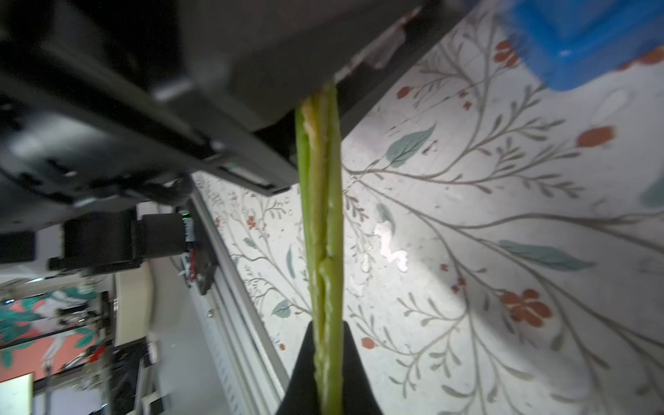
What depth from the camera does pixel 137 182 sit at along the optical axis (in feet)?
0.256

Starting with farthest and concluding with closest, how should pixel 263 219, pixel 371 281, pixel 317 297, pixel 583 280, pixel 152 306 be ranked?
pixel 152 306 → pixel 263 219 → pixel 371 281 → pixel 583 280 → pixel 317 297

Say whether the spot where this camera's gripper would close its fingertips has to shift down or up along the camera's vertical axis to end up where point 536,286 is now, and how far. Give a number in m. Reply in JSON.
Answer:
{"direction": "up", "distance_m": 0.018}

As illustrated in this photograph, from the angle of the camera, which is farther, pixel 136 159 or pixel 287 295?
pixel 287 295

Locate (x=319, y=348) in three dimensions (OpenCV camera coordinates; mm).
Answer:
(-3, 37, 64)

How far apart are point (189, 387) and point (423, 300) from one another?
1.669ft

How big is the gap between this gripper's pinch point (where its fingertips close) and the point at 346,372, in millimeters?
29

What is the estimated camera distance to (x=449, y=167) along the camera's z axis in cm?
12.0

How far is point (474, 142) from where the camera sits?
0.367 ft

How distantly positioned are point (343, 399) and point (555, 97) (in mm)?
127

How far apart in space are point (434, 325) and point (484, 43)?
0.133 meters

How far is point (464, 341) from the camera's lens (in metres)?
0.115

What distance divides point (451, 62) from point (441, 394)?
16.2 centimetres

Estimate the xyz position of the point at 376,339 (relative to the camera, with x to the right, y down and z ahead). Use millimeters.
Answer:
(31, 82, 150)

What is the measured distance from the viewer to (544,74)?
0.088 m

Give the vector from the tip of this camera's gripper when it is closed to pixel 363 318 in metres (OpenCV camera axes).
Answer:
(0.023, 0.022, 0.062)

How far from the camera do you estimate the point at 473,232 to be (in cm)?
11.2

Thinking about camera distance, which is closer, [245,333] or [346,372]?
[346,372]

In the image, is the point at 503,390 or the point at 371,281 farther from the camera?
the point at 371,281

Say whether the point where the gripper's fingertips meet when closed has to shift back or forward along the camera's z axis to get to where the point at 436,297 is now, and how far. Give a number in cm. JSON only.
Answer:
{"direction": "forward", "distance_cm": 2.9}

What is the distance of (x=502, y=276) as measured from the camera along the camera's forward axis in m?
0.105

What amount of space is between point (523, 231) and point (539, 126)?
0.041 metres

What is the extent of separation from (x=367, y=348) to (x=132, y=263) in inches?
11.75

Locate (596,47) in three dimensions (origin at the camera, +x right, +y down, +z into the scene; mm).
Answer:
(79, -43, 69)

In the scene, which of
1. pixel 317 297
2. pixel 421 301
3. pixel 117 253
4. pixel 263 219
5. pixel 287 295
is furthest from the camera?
pixel 117 253

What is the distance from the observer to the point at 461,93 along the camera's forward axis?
116 mm

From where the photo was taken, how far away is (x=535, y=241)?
97 millimetres
